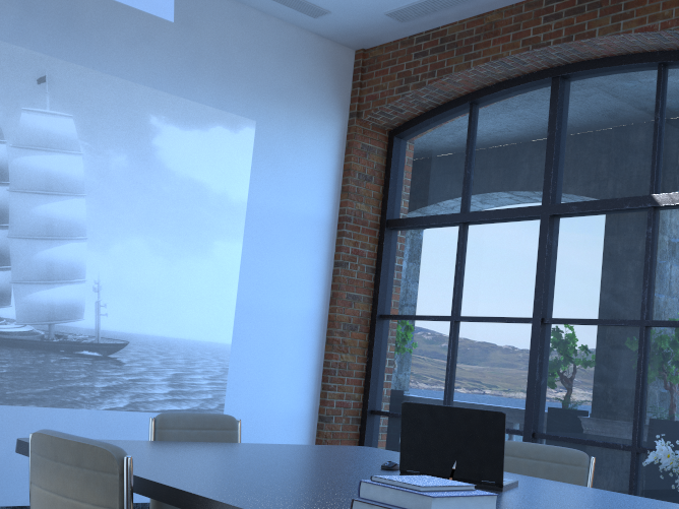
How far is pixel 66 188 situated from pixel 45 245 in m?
0.42

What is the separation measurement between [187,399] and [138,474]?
417cm

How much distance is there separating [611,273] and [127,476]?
453 cm

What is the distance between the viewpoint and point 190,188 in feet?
22.7

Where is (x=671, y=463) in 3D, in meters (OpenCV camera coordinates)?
(0.86, 0.54, 2.28)

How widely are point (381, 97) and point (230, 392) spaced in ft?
9.11

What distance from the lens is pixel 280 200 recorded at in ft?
24.4

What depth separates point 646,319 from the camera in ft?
19.3

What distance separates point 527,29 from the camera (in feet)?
21.5

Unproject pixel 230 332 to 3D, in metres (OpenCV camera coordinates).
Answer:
(-0.85, 0.62, 7.09)

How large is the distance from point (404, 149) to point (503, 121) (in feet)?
3.74

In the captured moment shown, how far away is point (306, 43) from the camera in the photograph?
25.2 feet

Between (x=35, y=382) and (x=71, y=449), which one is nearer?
(x=71, y=449)

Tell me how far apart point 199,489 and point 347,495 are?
1.46 ft

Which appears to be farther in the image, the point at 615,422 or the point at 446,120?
the point at 446,120

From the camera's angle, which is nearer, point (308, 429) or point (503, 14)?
point (503, 14)

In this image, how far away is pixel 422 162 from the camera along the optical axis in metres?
7.84

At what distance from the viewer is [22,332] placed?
6.06 m

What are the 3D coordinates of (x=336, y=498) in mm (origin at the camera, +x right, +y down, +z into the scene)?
(-8, 708, 2589)

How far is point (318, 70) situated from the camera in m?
7.76

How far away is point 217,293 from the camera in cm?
703

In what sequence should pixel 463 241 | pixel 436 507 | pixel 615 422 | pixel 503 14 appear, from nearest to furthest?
1. pixel 436 507
2. pixel 615 422
3. pixel 503 14
4. pixel 463 241

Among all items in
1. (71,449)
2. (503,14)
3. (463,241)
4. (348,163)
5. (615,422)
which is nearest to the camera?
(71,449)
